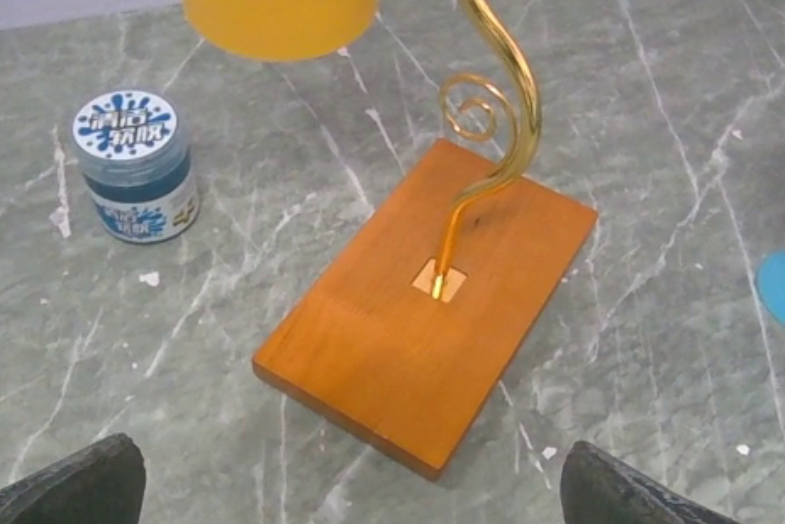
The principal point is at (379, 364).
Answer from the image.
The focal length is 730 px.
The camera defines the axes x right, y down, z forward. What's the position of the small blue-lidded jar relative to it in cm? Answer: (-14.3, -13.3, 41.6)
